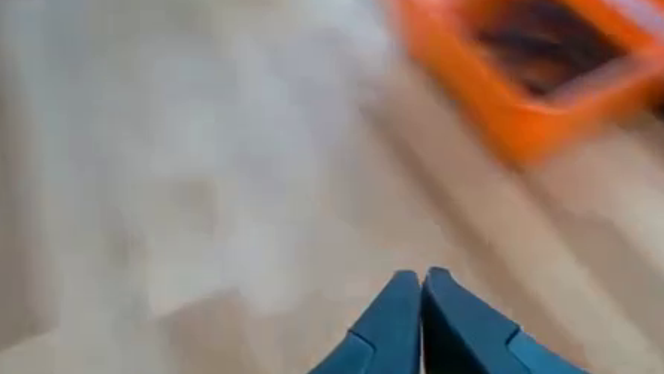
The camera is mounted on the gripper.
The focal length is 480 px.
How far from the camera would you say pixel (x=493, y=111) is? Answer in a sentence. The depth is 21.8 centimetres.
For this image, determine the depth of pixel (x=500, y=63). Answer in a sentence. Pixel (x=500, y=63) sits about 27.1 centimetres away.
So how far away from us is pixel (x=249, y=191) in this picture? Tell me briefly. 24.8 centimetres from the camera.
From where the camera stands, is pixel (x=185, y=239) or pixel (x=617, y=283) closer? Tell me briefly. Pixel (x=617, y=283), I think.
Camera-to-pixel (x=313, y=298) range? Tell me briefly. Looks like 21.1 centimetres.
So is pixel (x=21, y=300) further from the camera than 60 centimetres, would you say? No.
